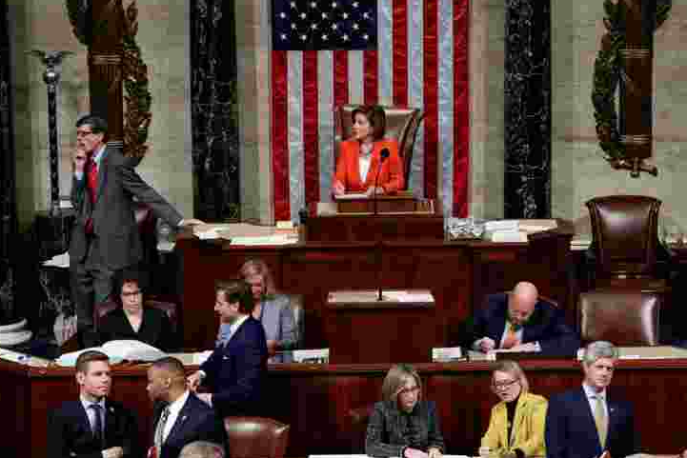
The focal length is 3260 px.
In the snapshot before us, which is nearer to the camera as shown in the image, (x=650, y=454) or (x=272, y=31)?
(x=650, y=454)

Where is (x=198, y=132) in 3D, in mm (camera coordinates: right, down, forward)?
(-1226, -814, 27637)

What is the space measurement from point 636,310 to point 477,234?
8.67 ft

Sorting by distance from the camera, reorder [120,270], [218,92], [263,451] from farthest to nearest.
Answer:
[218,92]
[120,270]
[263,451]

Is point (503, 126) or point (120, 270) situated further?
point (503, 126)

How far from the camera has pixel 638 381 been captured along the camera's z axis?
1961 cm

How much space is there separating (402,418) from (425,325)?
9.00 feet

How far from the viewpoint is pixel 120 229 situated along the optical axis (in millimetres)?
22418

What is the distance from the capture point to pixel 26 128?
28.6 metres

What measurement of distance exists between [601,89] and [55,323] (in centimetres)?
514

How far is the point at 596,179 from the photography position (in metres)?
28.7

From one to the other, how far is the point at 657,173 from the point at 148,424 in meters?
10.3

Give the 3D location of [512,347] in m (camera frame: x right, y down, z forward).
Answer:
(1.07, 0.75, 20.73)

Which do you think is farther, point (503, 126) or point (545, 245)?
point (503, 126)

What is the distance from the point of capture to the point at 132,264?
74.2ft

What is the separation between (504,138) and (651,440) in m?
8.84

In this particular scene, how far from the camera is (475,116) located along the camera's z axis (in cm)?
2859

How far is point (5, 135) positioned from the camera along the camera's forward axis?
27.3m

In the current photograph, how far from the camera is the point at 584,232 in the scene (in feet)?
93.7

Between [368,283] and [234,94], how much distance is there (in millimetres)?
4331

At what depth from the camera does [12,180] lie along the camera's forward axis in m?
27.6

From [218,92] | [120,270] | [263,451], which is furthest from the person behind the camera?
[218,92]

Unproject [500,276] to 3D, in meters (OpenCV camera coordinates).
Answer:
(1.16, 0.35, 24.04)
